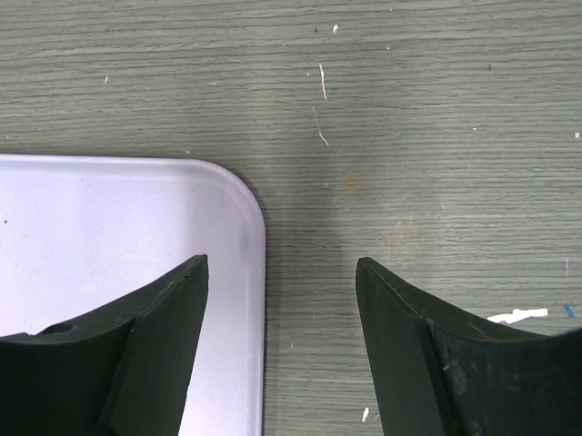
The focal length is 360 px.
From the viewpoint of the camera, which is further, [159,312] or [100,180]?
[100,180]

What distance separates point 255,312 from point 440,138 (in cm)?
12.3

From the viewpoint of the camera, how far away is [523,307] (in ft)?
0.576

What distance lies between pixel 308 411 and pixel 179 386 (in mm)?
100

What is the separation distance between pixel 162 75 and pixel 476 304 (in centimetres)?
19.1

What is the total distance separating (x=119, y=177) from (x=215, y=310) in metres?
0.081

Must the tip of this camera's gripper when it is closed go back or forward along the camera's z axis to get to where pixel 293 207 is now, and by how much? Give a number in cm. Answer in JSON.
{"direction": "forward", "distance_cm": 2.6}

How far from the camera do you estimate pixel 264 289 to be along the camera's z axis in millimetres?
177

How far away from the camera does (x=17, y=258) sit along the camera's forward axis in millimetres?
183

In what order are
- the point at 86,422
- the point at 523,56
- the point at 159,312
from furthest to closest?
the point at 523,56, the point at 159,312, the point at 86,422

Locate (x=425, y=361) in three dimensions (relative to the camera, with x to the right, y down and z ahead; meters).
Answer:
(0.030, 0.030, 0.077)

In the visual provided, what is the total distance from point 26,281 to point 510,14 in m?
0.270

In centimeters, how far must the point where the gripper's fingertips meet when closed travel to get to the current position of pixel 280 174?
4.8

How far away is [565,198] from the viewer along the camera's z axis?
0.169 metres

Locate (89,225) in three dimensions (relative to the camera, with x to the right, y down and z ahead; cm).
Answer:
(-9.9, 0.2, 17.9)

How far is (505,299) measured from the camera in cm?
17.6

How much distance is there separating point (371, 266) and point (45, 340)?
100 mm

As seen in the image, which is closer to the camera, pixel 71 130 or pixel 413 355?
pixel 413 355

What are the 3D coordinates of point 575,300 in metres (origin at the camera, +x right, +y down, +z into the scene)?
(0.142, 0.039, 0.174)

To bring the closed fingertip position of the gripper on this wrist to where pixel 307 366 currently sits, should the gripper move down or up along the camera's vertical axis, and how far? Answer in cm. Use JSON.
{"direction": "down", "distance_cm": 5.7}

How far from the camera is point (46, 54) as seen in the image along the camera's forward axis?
173 millimetres

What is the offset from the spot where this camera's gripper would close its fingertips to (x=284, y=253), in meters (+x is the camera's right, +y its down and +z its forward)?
(0.001, -0.002, 0.029)

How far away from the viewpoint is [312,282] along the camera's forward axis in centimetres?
17.9

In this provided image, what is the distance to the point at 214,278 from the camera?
0.589 ft

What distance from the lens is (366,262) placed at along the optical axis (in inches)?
5.39

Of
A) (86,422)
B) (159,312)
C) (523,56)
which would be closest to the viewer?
(86,422)

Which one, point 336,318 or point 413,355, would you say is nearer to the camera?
point 413,355
